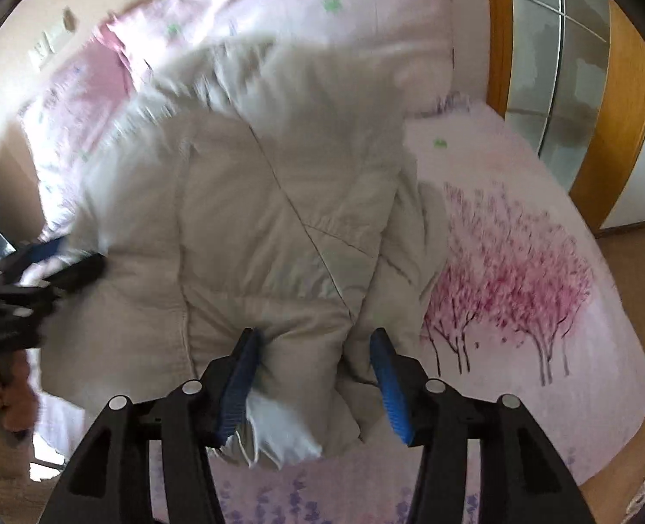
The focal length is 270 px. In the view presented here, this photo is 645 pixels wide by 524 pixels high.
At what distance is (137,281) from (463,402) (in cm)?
15.2

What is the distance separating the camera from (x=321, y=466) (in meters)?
0.145

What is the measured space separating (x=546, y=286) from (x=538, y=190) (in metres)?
0.144

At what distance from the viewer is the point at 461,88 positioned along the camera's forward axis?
0.403 metres

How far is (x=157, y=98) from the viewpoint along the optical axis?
13.0 centimetres

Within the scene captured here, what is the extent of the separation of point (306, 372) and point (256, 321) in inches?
1.28

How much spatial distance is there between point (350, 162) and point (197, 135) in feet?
0.285

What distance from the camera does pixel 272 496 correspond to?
0.439 ft

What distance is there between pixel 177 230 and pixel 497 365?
22.9cm

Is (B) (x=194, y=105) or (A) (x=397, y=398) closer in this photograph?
(A) (x=397, y=398)

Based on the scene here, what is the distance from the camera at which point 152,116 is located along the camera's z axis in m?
0.129

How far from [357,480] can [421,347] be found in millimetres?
108

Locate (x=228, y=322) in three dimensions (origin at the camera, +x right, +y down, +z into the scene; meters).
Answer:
(-0.044, 0.028, 0.118)

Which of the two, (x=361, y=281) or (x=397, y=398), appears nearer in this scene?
(x=397, y=398)

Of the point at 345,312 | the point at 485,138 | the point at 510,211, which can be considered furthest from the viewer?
the point at 485,138

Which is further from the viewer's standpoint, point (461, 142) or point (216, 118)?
point (461, 142)

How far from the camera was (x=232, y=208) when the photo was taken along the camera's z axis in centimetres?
12.1

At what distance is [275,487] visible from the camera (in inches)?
5.43

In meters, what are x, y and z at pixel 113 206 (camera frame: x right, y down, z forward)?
(-0.124, -0.034, 0.121)

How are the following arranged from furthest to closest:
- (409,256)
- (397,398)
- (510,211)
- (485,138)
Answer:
(485,138)
(510,211)
(409,256)
(397,398)

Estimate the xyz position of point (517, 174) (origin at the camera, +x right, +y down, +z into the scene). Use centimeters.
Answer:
(25.2, -11.4, 26.4)

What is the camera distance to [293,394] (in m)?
0.098

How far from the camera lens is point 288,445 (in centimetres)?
9.2
